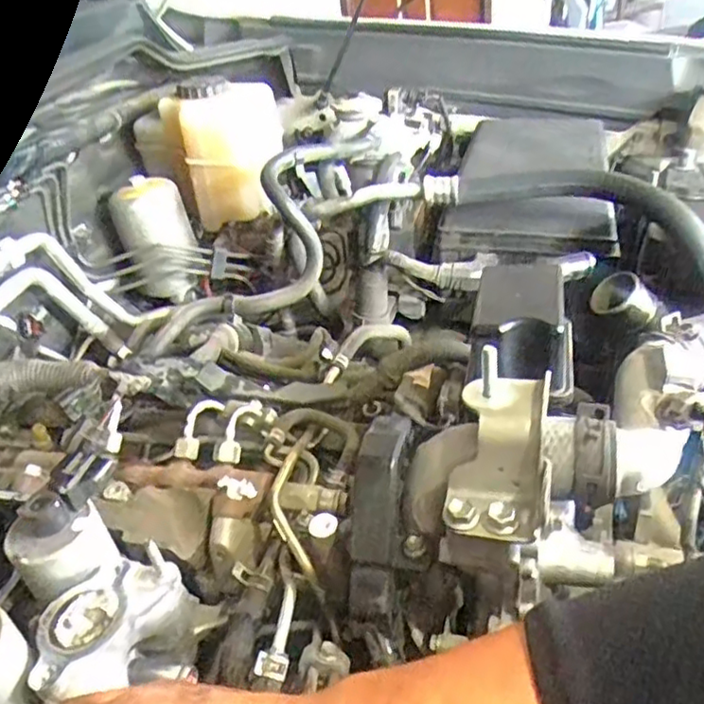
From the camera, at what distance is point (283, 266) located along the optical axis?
732 millimetres

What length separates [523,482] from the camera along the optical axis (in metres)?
0.36

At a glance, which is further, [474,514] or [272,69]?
[272,69]

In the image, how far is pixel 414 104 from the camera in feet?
2.77

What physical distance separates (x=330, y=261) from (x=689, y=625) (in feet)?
2.05

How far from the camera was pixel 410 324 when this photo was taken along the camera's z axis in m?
0.76

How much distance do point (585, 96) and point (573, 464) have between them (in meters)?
0.66

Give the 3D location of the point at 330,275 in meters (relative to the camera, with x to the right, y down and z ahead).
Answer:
(-0.028, -0.100, 0.851)

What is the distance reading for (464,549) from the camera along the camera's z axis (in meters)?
0.36

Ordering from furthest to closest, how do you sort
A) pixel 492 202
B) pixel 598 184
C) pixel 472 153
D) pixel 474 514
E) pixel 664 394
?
pixel 472 153
pixel 492 202
pixel 598 184
pixel 664 394
pixel 474 514

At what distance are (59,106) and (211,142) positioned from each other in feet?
0.52

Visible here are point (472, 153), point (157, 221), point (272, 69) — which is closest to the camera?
point (157, 221)

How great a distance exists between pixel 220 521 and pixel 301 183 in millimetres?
383

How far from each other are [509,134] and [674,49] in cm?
25.2

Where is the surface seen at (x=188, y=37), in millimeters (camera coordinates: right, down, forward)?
(-248, -478, 984)

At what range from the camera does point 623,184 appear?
22.76 inches

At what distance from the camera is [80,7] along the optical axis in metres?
0.77

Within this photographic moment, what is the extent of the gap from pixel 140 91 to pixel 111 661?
669 millimetres

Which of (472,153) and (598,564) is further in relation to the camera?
(472,153)

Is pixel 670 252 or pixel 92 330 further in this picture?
pixel 92 330

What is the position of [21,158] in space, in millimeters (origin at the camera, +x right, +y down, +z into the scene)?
(-284, -166, 556)

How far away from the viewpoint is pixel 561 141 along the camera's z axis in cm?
78.4

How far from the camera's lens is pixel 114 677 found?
0.34 meters
